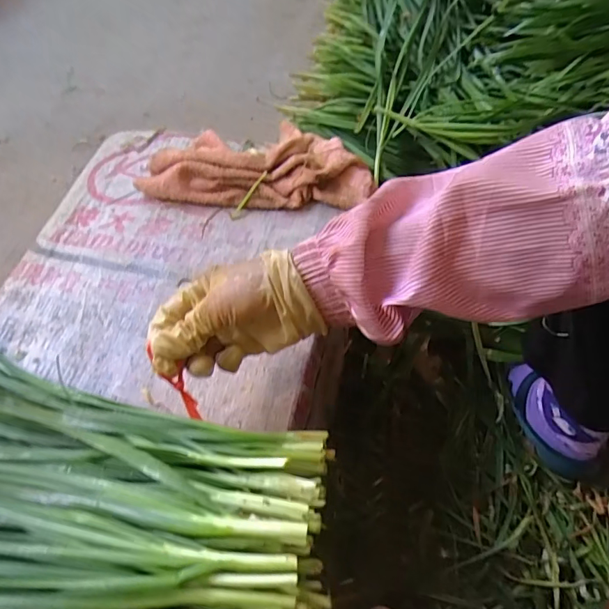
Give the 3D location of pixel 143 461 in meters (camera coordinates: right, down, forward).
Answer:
(-0.099, 0.096, 0.284)

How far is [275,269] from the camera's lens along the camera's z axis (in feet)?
1.009

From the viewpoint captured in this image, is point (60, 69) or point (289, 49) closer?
point (60, 69)

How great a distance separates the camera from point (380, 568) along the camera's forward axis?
535 mm

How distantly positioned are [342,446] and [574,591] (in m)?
0.289

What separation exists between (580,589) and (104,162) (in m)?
0.711

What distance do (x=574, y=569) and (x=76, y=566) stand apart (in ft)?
1.696

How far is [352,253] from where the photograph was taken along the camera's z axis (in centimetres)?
28.5

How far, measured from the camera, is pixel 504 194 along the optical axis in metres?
0.272

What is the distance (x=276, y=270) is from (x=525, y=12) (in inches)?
21.35

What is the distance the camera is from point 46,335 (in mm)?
438

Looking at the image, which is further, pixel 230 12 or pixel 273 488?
pixel 230 12

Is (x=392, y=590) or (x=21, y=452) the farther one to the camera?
(x=392, y=590)

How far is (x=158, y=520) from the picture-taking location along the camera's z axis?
0.828 ft

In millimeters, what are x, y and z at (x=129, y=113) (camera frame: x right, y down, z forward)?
(-373, -409, 989)

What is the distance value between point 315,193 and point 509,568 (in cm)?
46.8

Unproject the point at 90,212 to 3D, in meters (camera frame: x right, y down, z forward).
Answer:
(-0.236, -0.102, 0.512)

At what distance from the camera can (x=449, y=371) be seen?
2.064 feet

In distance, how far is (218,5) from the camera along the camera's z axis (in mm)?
1140

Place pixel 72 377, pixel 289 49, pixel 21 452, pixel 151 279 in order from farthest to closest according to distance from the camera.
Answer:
1. pixel 289 49
2. pixel 151 279
3. pixel 72 377
4. pixel 21 452

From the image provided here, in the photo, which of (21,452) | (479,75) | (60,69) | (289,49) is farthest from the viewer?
(289,49)

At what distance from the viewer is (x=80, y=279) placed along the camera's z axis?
46.9 centimetres

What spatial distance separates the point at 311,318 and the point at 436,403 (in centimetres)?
36.2
